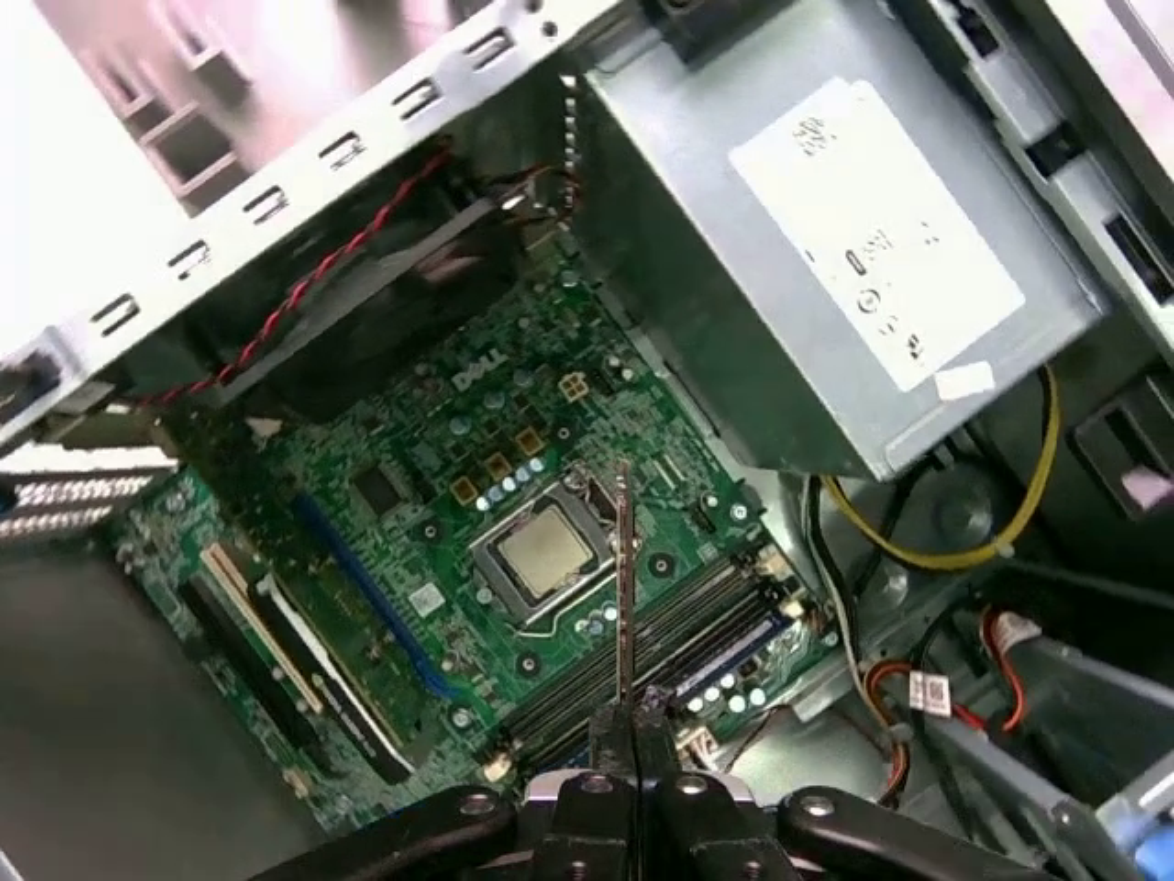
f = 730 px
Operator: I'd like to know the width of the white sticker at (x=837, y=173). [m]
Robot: The white sticker at (x=837, y=173): about 0.043 m.
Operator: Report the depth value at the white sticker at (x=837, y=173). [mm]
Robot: Maybe 193 mm.
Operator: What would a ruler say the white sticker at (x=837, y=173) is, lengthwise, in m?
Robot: around 0.079 m
